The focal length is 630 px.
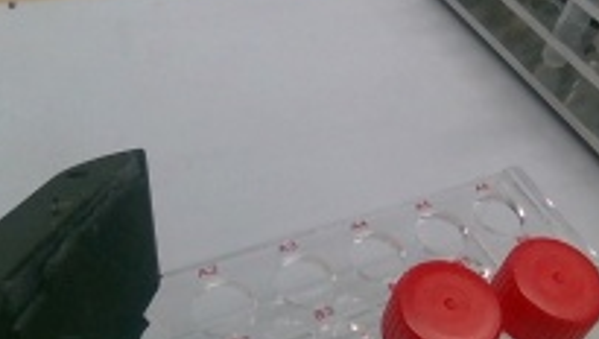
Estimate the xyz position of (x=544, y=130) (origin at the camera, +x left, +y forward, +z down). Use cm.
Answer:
(-13.9, 34.7, -2.2)

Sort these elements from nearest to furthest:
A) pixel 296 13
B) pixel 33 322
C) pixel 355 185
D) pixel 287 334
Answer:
pixel 33 322, pixel 287 334, pixel 355 185, pixel 296 13

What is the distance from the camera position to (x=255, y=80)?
347mm

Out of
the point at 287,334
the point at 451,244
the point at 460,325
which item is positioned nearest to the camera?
the point at 460,325

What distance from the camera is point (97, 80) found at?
0.331 meters

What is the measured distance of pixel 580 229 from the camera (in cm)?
29.8

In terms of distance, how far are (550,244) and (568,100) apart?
246 millimetres

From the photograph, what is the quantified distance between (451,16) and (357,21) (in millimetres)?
68

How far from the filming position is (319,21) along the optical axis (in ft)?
1.289

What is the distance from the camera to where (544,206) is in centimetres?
20.7

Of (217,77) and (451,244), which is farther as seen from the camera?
(217,77)

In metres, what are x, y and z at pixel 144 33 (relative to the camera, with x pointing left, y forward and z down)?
(0.085, 0.363, -0.076)

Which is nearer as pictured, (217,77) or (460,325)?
(460,325)

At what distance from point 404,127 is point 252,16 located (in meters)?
0.122

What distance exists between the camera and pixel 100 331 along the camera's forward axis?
0.079m

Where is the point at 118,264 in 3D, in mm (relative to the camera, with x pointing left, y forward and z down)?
(23, 82, 12)

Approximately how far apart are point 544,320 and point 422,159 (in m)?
0.209

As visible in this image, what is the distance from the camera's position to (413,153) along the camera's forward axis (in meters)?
0.321

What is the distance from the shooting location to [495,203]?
0.208 metres

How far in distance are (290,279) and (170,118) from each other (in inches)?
6.34

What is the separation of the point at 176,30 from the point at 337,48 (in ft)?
0.303

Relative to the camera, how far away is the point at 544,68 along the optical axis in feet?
1.163
